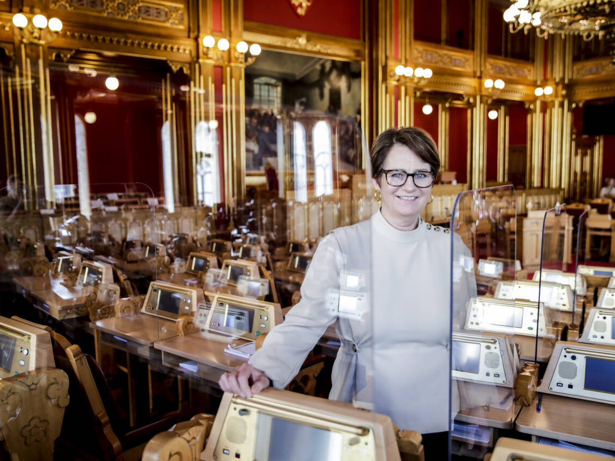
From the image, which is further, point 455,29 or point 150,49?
point 455,29

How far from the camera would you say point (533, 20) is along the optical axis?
778 cm

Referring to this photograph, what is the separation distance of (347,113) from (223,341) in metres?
9.24

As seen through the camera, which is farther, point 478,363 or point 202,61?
point 202,61

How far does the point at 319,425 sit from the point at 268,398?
0.17m

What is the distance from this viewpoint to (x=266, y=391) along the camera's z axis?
122cm

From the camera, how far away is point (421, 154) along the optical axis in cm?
144

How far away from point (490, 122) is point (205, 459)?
45.4 feet

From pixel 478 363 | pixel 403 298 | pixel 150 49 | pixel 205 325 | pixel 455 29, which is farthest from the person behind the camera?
pixel 455 29

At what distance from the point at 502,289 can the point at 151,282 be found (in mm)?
2417

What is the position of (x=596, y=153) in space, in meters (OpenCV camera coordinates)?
(8.06, -2.14, 14.19)

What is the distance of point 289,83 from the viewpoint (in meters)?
11.7

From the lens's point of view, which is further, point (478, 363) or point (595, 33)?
point (595, 33)

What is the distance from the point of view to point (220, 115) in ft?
29.2

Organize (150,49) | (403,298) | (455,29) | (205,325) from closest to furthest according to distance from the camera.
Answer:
(403,298) → (205,325) → (150,49) → (455,29)

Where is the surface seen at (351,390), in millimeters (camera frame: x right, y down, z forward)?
(108, 396, 1262)

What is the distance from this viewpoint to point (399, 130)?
145 centimetres

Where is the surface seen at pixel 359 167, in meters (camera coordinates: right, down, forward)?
(0.21, -0.25, 2.00)

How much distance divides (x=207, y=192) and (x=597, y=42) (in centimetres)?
1095

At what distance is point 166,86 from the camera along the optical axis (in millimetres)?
9870

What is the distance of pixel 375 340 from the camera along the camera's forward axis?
1.38 m

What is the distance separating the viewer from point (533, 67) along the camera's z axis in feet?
44.1

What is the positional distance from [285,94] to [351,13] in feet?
7.46
